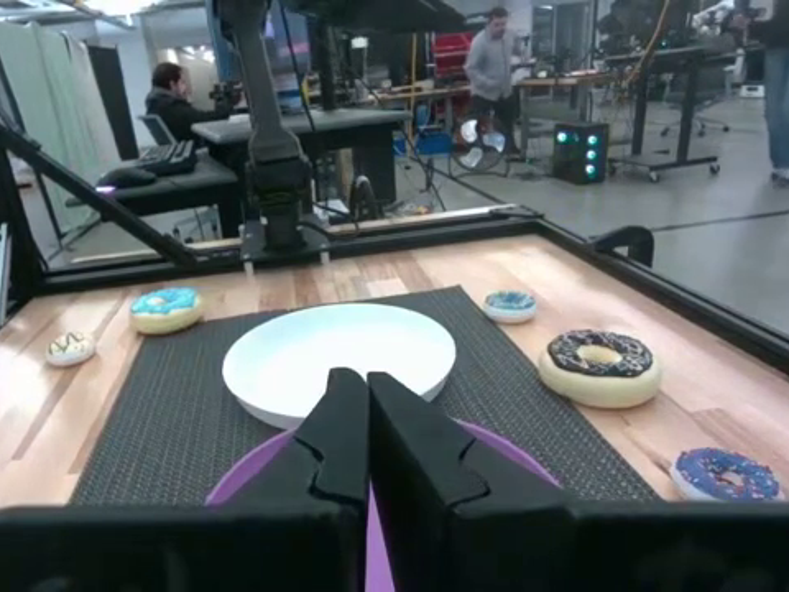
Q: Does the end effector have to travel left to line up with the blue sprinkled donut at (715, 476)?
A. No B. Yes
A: A
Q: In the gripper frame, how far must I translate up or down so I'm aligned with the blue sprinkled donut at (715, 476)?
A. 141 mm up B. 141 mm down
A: B
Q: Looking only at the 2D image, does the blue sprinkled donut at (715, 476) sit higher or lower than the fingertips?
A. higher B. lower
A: B
